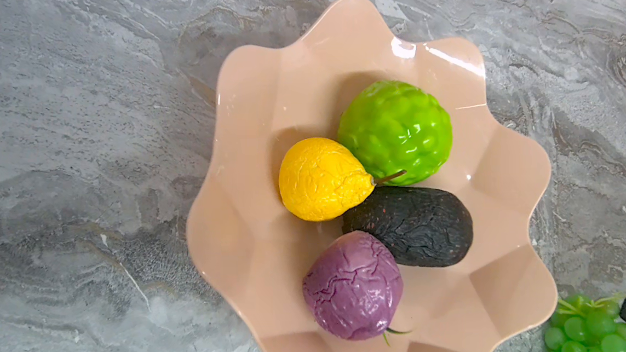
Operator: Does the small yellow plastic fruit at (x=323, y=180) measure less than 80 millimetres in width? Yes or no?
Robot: Yes
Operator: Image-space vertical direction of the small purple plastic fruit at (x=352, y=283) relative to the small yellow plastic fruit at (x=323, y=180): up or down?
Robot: Down
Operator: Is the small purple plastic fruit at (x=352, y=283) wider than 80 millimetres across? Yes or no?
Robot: No
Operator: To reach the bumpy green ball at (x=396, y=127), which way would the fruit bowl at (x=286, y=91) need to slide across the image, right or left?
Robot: Right
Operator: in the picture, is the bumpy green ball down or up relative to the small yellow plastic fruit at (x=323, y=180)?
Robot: Up
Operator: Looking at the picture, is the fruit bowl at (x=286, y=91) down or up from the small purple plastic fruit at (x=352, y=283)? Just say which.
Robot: Up
